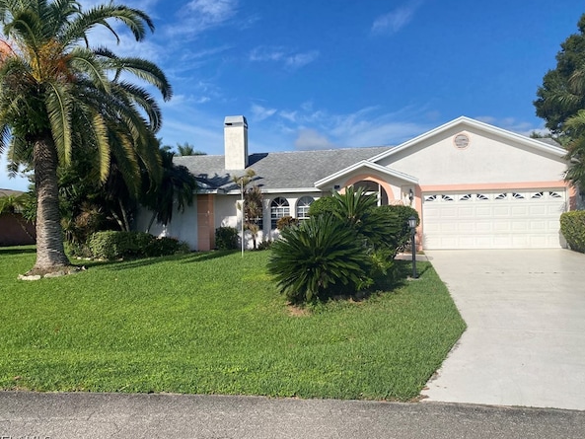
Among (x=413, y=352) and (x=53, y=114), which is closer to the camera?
(x=413, y=352)

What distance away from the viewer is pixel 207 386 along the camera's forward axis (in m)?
4.70

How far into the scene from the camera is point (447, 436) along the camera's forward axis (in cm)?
367

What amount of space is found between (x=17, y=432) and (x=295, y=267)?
5.18 m

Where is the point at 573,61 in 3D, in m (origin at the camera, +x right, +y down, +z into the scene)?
(18.46, -10.36, 30.24)

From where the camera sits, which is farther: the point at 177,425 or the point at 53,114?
the point at 53,114

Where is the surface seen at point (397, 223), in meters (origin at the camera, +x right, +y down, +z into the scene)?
(2.65, 0.10, 11.66)

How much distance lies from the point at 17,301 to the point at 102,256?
6.55m

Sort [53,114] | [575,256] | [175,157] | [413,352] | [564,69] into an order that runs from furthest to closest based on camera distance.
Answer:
[564,69]
[175,157]
[575,256]
[53,114]
[413,352]

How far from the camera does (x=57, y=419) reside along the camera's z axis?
4.09m

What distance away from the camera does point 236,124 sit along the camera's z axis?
21.8m

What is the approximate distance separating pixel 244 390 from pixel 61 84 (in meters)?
10.7

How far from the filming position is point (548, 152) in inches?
642

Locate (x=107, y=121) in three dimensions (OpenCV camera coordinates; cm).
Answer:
(-529, -279, 1313)

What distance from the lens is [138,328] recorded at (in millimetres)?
7499

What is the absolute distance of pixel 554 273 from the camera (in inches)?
435

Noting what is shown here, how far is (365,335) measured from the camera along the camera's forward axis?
6.60 meters

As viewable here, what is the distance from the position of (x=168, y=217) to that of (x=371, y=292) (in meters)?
12.0

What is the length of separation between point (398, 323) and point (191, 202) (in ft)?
42.8

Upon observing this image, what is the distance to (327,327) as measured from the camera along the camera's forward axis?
7.21 m

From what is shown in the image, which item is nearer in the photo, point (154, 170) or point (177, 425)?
point (177, 425)

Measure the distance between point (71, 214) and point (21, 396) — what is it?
43.9 feet

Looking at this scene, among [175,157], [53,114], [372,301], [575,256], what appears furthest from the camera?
[175,157]
